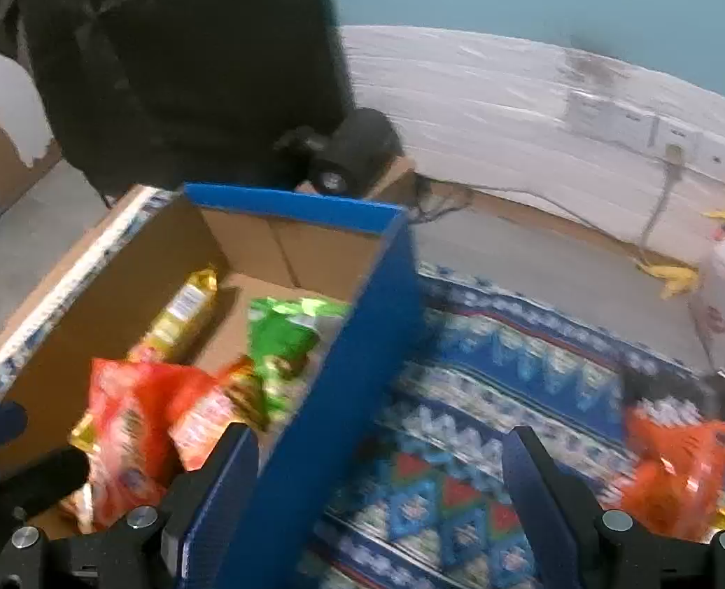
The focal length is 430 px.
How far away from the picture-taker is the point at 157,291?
1.127 feet

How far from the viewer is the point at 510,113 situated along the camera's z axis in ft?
2.459

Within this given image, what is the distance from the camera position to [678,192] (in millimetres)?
629

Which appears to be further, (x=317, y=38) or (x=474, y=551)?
(x=317, y=38)

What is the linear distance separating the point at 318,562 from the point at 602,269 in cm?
79.1

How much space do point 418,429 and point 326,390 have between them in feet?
0.295

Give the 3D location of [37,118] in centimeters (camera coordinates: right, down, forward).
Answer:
(-180.2, -101.3, 174.9)

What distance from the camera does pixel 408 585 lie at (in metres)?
0.206

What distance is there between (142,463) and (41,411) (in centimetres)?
13.8

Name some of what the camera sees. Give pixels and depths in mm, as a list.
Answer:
- blue patterned cloth (467, 557): 215 mm
- orange snack bag (677, 466): 162 mm

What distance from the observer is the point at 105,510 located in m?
0.190

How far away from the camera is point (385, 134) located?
3.007 feet

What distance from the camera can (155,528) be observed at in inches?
2.54

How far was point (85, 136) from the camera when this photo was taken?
0.643 metres

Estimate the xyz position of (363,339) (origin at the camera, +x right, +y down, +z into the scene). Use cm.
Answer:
(0.0, 2.4, 23.2)

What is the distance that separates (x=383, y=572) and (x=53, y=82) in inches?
33.24

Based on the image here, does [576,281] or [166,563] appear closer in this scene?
[166,563]

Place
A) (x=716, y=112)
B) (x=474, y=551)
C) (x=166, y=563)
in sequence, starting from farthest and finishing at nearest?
(x=716, y=112), (x=474, y=551), (x=166, y=563)
